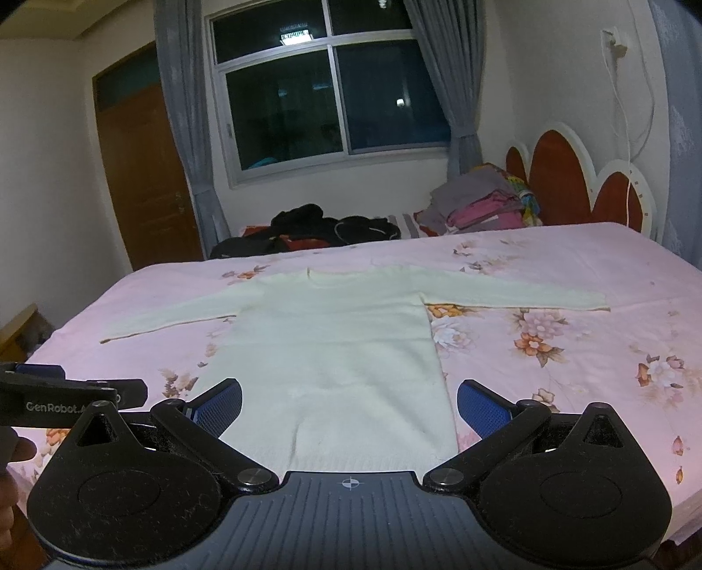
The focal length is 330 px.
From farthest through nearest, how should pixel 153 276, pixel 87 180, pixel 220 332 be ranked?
pixel 87 180, pixel 153 276, pixel 220 332

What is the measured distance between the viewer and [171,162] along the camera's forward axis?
2.115 m

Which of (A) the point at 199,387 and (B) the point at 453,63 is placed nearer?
(A) the point at 199,387

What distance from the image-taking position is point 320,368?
1.562 feet

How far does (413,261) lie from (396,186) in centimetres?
162.0

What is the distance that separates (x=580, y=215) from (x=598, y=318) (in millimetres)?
1104

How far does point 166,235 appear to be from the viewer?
2.391 meters

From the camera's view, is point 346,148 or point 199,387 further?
point 346,148

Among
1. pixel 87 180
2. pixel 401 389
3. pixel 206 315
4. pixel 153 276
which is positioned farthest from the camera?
pixel 87 180

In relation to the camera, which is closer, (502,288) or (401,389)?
(401,389)

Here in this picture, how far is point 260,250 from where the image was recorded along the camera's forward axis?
1.601 meters

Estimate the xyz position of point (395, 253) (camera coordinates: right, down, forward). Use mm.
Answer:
(119, -131, 850)

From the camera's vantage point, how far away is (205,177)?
2.103m

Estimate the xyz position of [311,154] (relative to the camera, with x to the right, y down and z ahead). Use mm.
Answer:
(-280, -1081, 2204)

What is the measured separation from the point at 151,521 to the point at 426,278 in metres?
0.699

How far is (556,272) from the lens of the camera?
25.00 inches

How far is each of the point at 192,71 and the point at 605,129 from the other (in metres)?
2.530

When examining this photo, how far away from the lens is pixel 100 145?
200.2 centimetres

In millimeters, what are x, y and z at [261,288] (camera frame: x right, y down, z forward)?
(-211, -34, 762)

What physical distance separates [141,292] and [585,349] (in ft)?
3.588

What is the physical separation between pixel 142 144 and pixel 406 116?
2.085 meters

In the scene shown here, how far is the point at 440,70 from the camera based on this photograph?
1.739 meters

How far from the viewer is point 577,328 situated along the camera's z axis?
0.458 m
